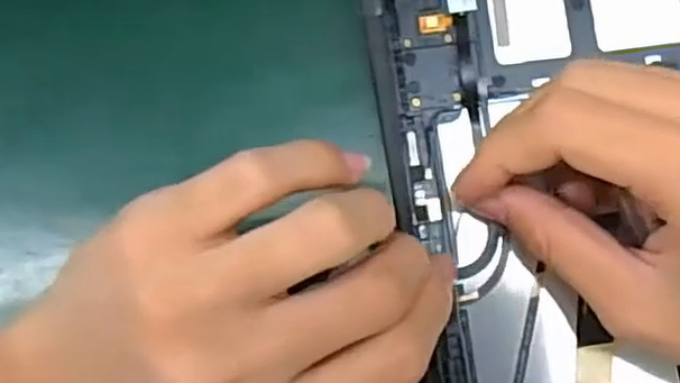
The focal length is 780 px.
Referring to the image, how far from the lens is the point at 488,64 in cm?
27.8

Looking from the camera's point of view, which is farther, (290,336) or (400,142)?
(400,142)

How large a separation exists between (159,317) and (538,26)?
0.545ft

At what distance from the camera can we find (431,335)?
237mm

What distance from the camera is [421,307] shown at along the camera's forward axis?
23.4cm

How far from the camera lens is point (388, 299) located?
0.725 feet

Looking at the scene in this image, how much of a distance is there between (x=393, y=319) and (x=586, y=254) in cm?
6.5

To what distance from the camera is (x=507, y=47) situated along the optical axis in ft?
0.916

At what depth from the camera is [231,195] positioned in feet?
0.682

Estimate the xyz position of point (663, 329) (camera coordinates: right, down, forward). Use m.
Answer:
(0.098, 0.042, 0.220)

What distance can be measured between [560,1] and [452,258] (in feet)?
0.339

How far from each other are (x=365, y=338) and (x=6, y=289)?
0.158 m

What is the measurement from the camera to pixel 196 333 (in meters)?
0.203

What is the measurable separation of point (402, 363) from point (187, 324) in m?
0.061

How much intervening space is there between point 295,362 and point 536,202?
92 millimetres

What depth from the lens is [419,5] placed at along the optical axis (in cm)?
28.2

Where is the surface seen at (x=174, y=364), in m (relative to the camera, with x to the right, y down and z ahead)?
(-0.040, 0.044, 0.205)

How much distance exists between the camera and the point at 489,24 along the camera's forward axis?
28.1 centimetres

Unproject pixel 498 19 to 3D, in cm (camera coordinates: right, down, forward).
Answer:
(5.9, -6.3, 28.1)
